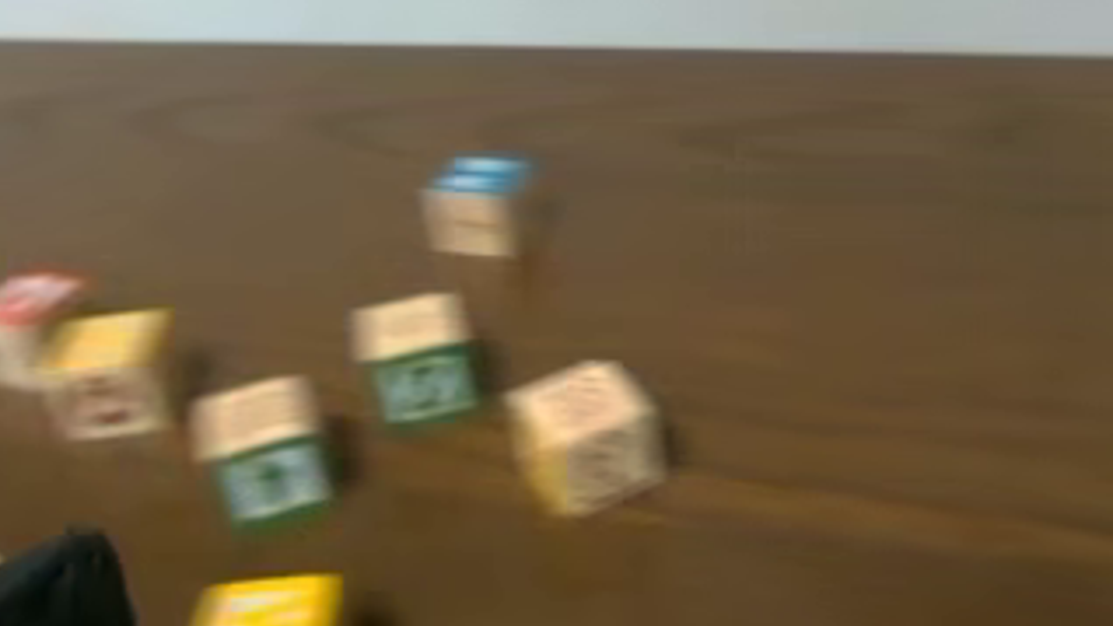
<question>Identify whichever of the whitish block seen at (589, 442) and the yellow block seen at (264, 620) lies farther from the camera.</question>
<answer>That would be the whitish block.</answer>
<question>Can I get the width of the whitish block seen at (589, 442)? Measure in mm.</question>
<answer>It measures about 41 mm.</answer>
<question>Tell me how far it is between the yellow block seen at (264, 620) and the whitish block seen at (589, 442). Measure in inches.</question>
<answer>Close to 3.8 in.</answer>
